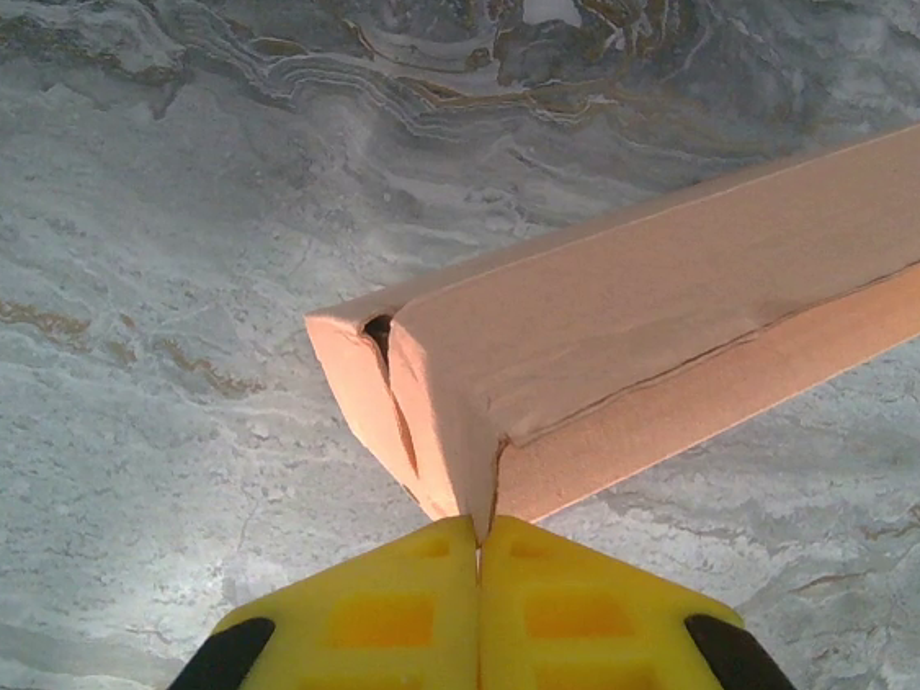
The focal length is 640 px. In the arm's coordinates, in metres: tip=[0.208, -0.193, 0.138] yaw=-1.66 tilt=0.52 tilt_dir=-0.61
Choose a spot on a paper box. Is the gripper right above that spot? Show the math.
Paper box: pixel (696, 301)
Going straight down, the gripper lands at: (375, 418)
Offset right in the picture ~ 0.040 m
Offset up in the picture ~ 0.037 m
Picture right, in the arm's axes = (cos(yaw), sin(yaw)) = (cos(-1.66), sin(-1.66)) = (-0.089, -0.996)
Picture up, in the arm's axes = (-sin(yaw), cos(yaw)) = (0.996, -0.089)
Move = offset right * picture right + offset up * picture up = 0.040 * (-0.089, -0.996) + 0.037 * (0.996, -0.089) = (0.033, -0.043) m
Goal = tip + move = (0.208, -0.193) + (0.033, -0.043) = (0.241, -0.236) m
Length of the move = sqrt(0.033**2 + (-0.043)**2) = 0.054 m
Lined up (within 0.02 m)? 0.054 >= 0.02, so no
